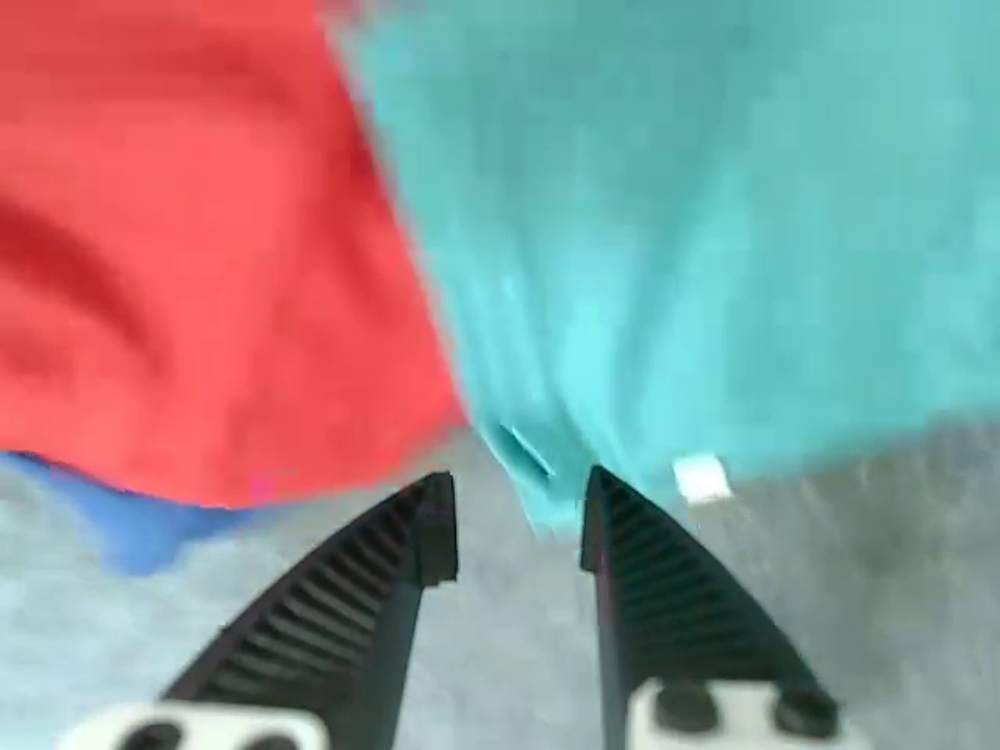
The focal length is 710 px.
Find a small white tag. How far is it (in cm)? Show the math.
Location: (699, 472)
Edge pixels: (677, 484), (724, 473)
Apparent span = √((724 - 677)² + (484 - 473)²) = 48 px
Actual span ≈ 1.5 cm
Distance = focal length × actual span / apparent span = 710 × 1.5 / 48 = 22.2 cm
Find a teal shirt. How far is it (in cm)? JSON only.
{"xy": [703, 222], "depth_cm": 19.3}
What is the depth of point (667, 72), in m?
0.176
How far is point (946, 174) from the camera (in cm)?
18.8
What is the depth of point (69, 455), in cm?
16.2
